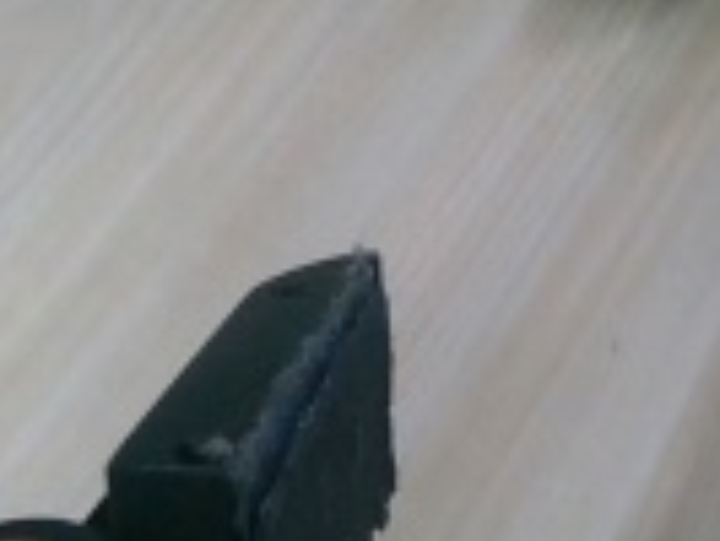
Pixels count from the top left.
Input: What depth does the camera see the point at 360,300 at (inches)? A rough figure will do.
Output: 4 in
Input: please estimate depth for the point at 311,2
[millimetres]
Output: 220 mm
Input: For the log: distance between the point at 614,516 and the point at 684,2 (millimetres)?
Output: 103 mm
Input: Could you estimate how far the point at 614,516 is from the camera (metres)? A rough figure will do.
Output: 0.16 m
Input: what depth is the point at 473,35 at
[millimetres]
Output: 213 mm
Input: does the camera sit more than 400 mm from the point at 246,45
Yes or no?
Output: no
